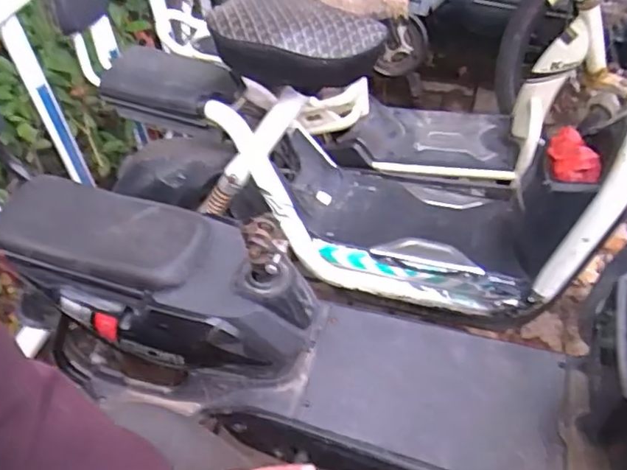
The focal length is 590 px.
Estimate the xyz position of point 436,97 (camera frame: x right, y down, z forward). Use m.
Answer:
(0.446, -0.498, 2.146)

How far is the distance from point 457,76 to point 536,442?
164.7cm

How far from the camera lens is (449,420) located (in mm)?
907

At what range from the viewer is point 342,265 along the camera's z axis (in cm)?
118.3

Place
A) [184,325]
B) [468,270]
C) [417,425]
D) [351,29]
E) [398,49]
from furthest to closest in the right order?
1. [398,49]
2. [468,270]
3. [351,29]
4. [417,425]
5. [184,325]

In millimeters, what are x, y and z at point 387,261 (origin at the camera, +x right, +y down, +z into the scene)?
(146, 51, 1161)

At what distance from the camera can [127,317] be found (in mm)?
857

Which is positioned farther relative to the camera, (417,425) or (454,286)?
(454,286)

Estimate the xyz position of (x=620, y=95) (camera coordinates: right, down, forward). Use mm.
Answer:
(710, -323, 1371)

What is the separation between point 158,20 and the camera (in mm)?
1628

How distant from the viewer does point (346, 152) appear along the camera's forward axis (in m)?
1.51

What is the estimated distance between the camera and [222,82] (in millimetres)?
1200

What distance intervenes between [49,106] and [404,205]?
819 mm

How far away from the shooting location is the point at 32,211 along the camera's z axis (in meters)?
0.93

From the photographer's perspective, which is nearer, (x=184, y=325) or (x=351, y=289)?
(x=184, y=325)

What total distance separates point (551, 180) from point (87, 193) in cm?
77.2

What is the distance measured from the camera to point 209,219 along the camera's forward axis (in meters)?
0.93

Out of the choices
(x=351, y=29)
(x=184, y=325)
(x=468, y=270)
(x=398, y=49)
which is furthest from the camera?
(x=398, y=49)

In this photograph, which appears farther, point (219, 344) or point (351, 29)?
point (351, 29)

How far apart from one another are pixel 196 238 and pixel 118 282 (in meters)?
0.13

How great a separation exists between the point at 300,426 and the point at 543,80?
1007 millimetres

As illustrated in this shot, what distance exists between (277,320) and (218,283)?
3.89 inches

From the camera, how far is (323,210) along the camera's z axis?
124.3cm
